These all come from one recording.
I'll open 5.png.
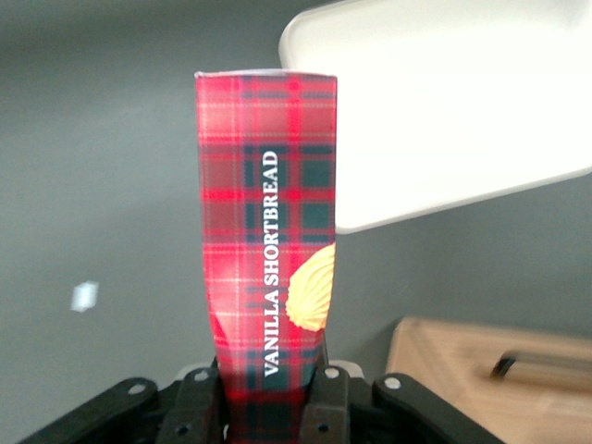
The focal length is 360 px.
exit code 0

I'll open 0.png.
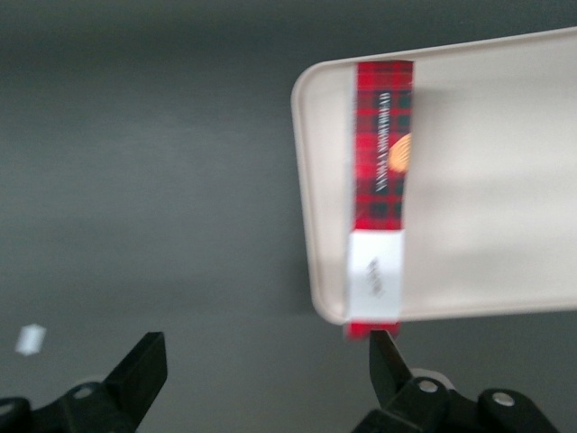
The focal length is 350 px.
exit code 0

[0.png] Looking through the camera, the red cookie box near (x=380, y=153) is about 24.5 cm away.
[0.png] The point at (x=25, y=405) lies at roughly 9.9 cm from the camera.
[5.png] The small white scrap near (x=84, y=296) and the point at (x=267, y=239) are 49.8 cm apart.
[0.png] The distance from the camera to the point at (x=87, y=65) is 35.6 cm.
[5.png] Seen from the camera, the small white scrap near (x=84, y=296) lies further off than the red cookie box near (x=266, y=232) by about 39.4 cm.
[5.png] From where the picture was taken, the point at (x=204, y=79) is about 9.8 cm away.
